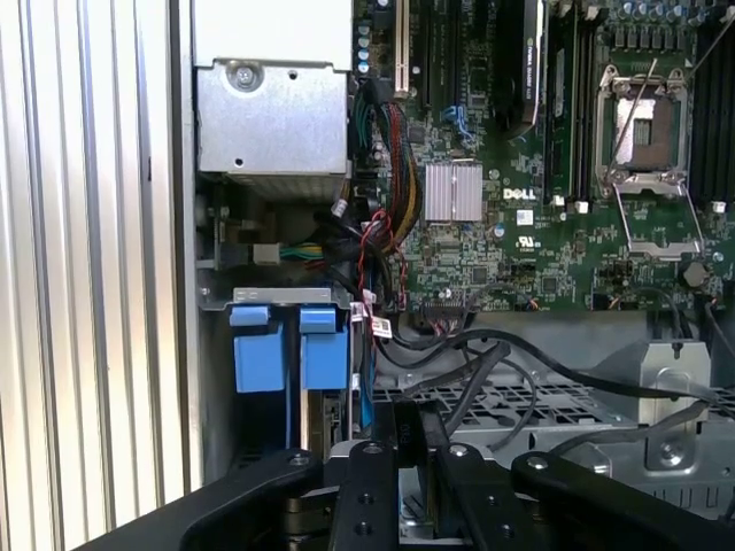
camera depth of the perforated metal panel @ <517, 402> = 33.0 cm
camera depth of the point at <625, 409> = 30.0 cm
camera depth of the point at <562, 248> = 36.2 cm
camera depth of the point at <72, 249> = 33.3 cm
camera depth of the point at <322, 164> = 19.5 cm
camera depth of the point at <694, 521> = 7.9 cm
